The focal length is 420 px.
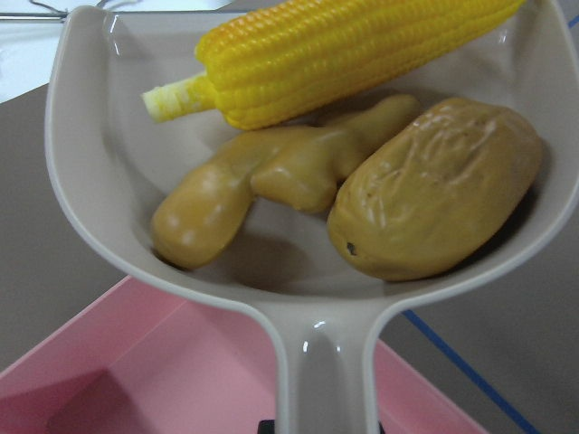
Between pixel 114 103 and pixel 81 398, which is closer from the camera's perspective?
pixel 114 103

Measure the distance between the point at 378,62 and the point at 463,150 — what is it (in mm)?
54

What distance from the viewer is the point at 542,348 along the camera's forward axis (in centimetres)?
42.7

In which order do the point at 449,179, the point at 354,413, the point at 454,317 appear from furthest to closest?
the point at 454,317
the point at 449,179
the point at 354,413

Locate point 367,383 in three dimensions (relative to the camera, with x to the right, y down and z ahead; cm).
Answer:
(2.2, 4.7, 12.1)

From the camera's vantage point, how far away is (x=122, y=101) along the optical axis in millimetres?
202

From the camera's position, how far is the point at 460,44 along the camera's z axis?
0.610 ft

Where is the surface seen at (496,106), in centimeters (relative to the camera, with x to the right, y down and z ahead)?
(7.7, -4.2, 15.7)

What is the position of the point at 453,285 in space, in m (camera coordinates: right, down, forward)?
(0.052, 0.021, 0.134)

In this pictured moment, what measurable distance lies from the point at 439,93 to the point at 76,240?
0.409 meters

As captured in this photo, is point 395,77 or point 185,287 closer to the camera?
point 185,287

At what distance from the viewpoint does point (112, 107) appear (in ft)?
0.656

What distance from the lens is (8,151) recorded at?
51.5cm

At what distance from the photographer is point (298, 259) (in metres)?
0.182

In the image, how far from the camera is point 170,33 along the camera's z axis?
0.690ft

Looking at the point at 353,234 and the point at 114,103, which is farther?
the point at 114,103

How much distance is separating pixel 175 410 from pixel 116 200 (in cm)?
26.8

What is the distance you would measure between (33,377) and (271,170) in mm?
265

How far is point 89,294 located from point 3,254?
0.109 meters

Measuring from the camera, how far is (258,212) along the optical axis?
0.183 m

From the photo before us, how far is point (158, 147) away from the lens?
198 mm

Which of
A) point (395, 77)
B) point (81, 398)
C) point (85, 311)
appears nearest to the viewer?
point (395, 77)
